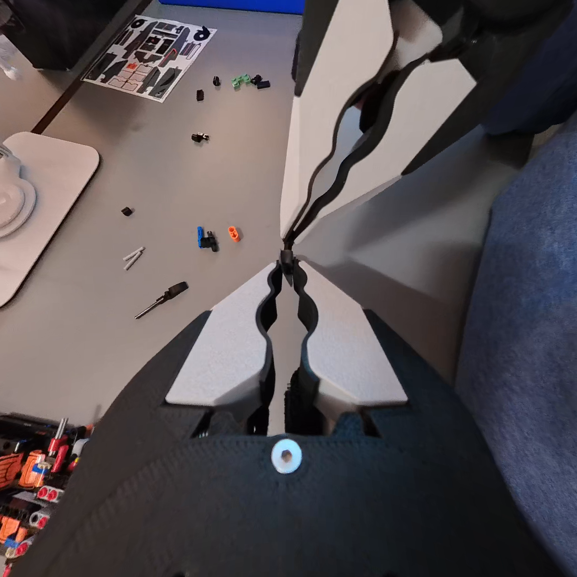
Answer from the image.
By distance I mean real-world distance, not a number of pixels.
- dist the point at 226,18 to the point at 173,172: 27.7 centimeters
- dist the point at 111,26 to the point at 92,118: 19.8 centimeters
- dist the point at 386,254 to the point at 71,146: 41.7 centimeters
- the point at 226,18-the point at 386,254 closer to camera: The point at 386,254
